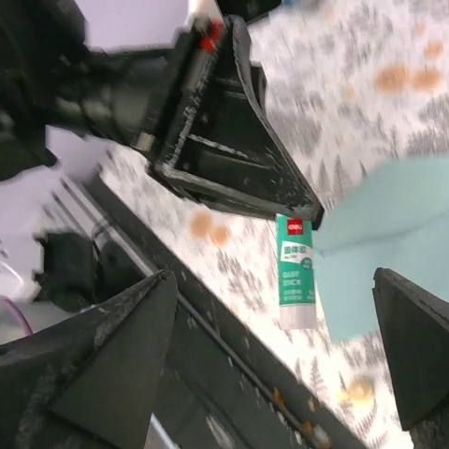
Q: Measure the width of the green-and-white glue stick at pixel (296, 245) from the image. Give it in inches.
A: About 0.7 in.
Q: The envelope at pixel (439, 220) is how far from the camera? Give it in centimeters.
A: 40.0 cm.
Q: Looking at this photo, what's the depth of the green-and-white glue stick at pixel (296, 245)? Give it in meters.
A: The camera is 0.212 m from the green-and-white glue stick at pixel (296, 245).
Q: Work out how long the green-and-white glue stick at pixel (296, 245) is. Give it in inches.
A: 2.2 in end to end.
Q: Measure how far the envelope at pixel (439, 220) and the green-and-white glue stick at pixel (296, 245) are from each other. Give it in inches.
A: My estimate is 9.5 in.
